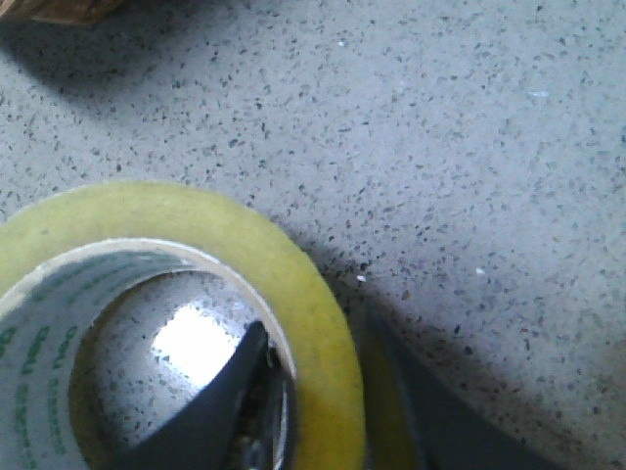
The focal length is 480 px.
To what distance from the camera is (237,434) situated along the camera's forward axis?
0.071 meters

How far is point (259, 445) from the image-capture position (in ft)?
0.283

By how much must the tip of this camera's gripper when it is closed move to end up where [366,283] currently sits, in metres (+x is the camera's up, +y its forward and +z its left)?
(0.011, 0.054, -0.017)

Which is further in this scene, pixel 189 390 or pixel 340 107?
pixel 340 107

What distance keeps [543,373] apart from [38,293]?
0.152 meters

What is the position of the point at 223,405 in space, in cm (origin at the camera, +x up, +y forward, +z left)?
(-2.9, 7.8, 1.4)

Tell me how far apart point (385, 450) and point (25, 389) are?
9.7 cm

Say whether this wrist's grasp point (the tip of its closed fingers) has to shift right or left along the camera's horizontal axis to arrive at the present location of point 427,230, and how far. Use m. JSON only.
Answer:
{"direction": "right", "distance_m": 0.040}

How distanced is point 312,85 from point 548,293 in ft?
0.374

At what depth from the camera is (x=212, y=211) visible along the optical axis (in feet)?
0.360

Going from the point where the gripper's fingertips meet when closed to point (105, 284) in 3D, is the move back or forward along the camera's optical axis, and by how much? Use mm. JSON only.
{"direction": "forward", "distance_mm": 20}

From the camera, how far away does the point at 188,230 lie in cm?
10.7

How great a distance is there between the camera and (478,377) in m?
0.162

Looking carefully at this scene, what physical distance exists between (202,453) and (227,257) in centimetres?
4.7

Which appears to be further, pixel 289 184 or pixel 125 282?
pixel 289 184

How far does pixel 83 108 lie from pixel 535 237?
17.6cm

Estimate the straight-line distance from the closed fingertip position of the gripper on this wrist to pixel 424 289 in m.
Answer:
0.065

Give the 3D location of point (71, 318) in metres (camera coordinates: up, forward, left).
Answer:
(-0.027, 0.139, 0.068)

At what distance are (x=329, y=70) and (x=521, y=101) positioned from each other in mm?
74

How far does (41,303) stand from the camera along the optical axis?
118mm

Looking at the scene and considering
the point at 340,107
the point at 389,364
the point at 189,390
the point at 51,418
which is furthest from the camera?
the point at 340,107

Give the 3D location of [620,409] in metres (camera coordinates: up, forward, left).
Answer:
(-0.060, 0.157, -0.101)

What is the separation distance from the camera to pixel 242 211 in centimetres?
11.1

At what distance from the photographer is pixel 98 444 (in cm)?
16.0

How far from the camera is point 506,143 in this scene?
7.07 inches

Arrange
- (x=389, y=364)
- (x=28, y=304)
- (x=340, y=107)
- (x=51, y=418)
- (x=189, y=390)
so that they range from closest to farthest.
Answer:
1. (x=389, y=364)
2. (x=28, y=304)
3. (x=51, y=418)
4. (x=189, y=390)
5. (x=340, y=107)
